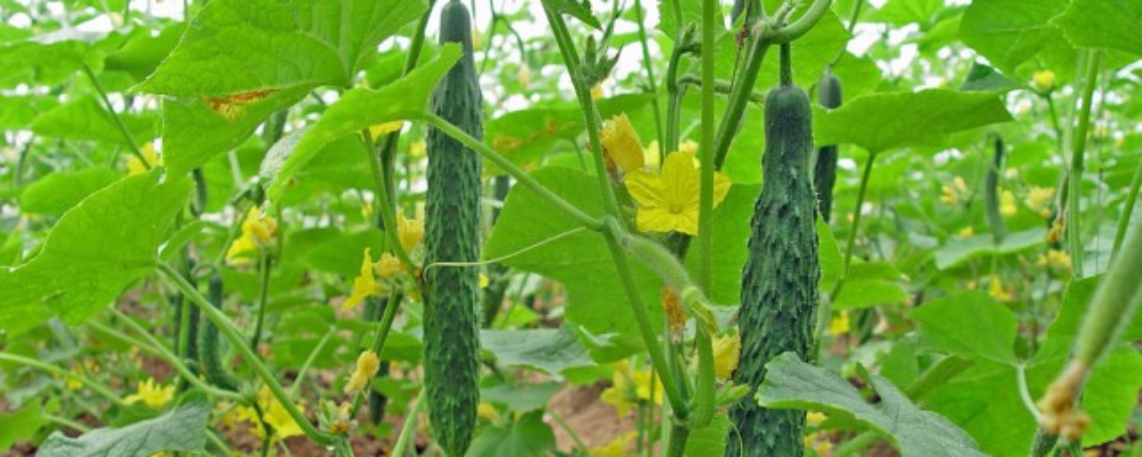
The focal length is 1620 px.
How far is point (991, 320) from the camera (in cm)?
134.5
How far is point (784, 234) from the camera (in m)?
1.006
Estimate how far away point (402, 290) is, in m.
1.254
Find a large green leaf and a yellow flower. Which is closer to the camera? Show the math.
Large green leaf: pixel (595, 259), depth ~ 127.3 cm
Yellow flower: pixel (671, 195), depth ~ 105.6 cm
Compare the depths: 105.6 < 127.3
Closer: yellow flower
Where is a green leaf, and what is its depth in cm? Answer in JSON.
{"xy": [357, 118], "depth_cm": 102.9}
